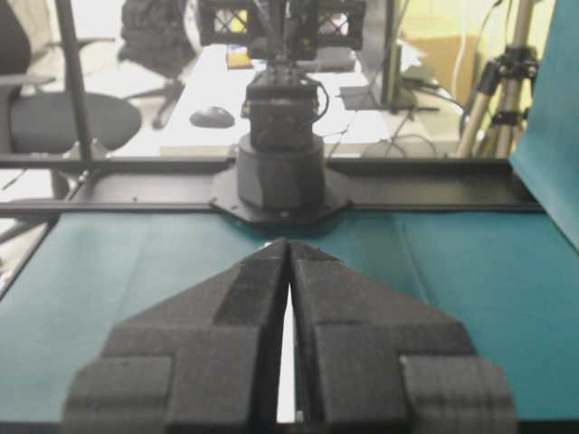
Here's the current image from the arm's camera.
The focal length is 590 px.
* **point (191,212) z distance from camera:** 29.7 in
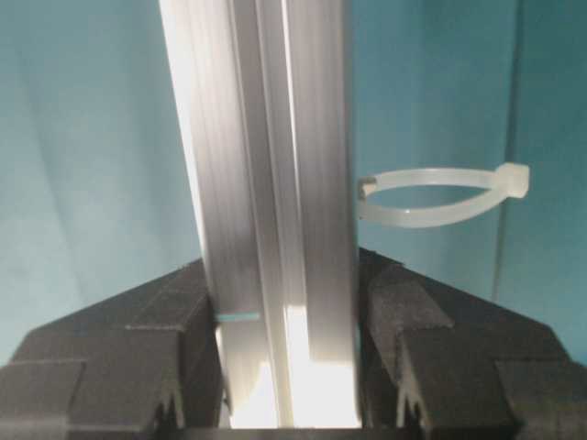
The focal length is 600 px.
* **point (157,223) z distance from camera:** 17.7 in
